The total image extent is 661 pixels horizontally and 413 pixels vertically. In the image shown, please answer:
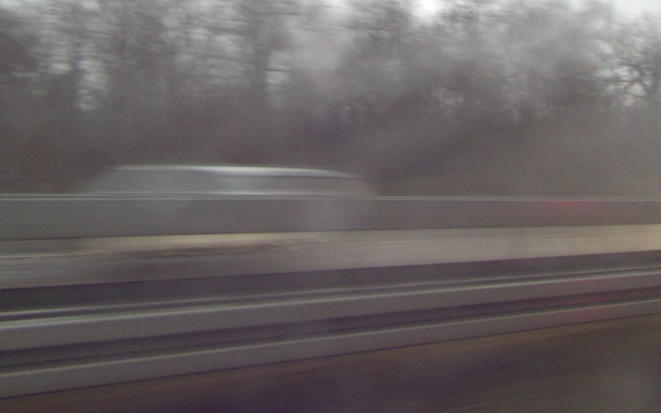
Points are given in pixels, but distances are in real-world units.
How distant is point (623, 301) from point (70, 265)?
3686mm

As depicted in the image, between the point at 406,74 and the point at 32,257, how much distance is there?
38.7 meters

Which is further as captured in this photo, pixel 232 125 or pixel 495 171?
pixel 495 171

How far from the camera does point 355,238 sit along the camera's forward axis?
419 cm

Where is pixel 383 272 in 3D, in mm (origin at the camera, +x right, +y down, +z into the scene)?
(368, 441, 4888)

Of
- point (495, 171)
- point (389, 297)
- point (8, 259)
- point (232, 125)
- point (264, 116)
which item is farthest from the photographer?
point (495, 171)

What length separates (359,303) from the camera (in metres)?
3.77

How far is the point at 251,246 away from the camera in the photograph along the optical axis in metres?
4.00

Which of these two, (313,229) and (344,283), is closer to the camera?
(313,229)

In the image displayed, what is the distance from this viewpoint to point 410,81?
3958 centimetres

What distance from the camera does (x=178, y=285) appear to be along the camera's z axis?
421cm

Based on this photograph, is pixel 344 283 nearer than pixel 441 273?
Yes

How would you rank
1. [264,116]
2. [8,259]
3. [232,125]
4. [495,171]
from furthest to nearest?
1. [495,171]
2. [264,116]
3. [232,125]
4. [8,259]

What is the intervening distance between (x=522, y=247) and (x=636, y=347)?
3.98 feet

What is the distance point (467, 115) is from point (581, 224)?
4282 centimetres

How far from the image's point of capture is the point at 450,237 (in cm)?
464

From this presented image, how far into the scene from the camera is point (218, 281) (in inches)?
166

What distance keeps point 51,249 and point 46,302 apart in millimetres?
463

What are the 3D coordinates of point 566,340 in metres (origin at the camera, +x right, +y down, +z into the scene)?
(1.82, 0.99, 5.47)

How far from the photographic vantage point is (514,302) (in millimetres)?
4553

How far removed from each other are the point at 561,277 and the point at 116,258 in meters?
2.95

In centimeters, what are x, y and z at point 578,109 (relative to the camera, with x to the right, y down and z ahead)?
(1646, -621, 4644)

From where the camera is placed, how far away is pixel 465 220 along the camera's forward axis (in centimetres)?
449
